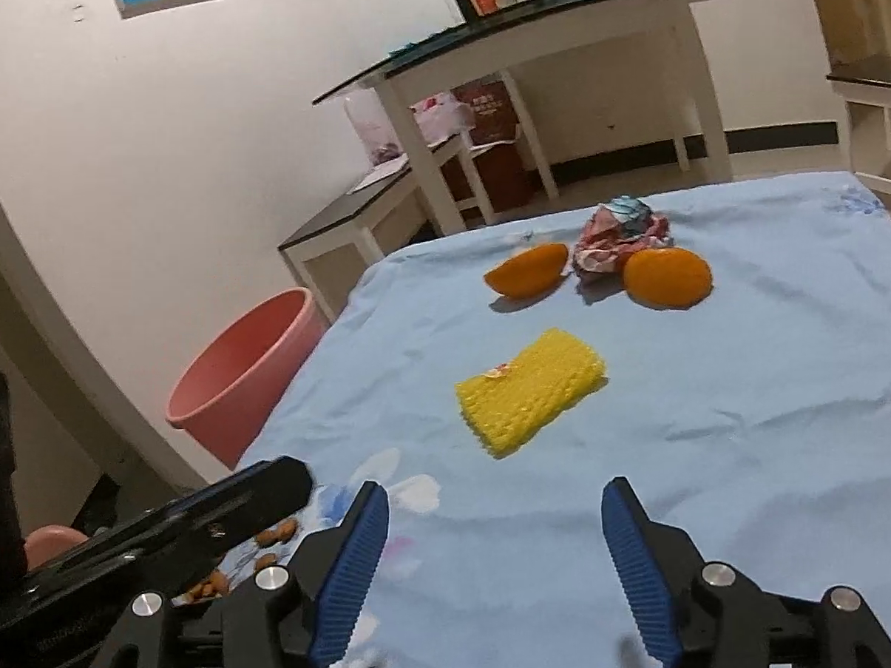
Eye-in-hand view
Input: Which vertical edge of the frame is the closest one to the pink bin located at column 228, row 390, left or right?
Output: left
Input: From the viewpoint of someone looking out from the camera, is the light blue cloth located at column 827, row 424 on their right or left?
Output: right
